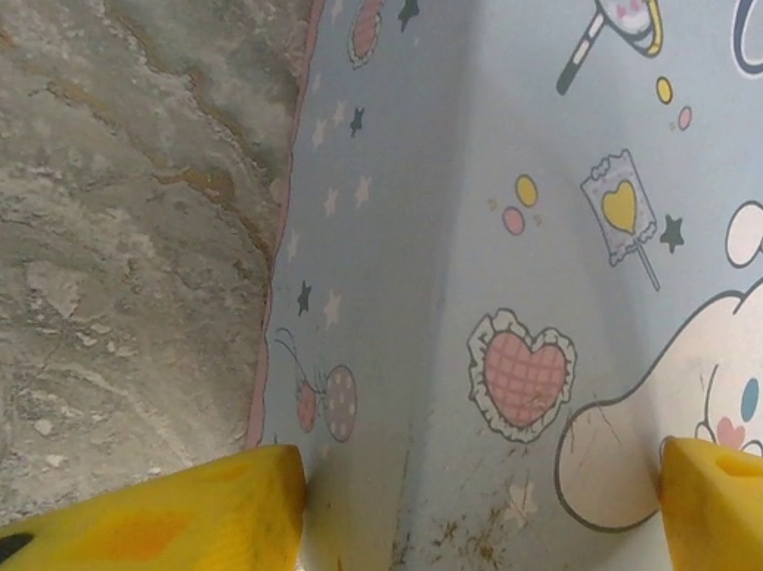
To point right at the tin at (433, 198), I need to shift 0.01 m to the left and 0.05 m up.
